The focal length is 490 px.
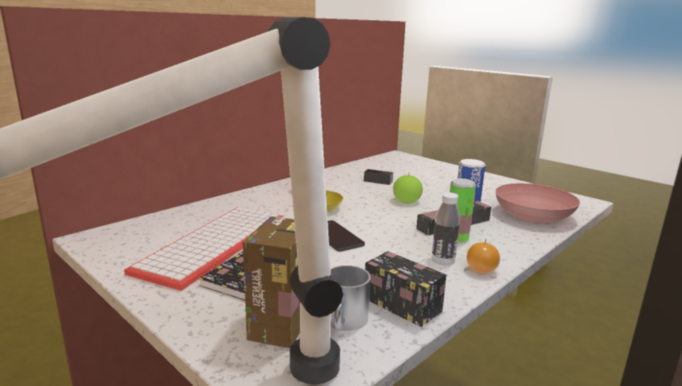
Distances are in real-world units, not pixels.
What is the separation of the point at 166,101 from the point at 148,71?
2.314 ft

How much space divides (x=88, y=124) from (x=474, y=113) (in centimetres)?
229.0

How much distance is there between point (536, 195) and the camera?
129.0cm

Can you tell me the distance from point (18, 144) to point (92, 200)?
706 millimetres

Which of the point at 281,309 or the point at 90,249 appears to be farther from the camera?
the point at 90,249

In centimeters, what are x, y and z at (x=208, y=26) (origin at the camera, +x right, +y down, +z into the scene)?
(-31.6, -39.7, 116.1)

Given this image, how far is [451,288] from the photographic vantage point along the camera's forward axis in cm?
87.8

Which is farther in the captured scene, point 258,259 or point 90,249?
point 90,249

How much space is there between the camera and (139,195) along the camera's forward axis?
1.140 metres

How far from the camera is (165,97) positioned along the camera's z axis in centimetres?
45.4

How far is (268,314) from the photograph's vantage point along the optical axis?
27.29 inches

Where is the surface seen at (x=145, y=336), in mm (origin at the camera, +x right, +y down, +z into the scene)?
(-303, 223, 756)

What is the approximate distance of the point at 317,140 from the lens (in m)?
0.538

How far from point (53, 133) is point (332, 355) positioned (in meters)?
0.416

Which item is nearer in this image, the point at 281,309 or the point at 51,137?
the point at 51,137

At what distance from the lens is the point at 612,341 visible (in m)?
2.250

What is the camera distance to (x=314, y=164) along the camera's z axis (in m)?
0.544
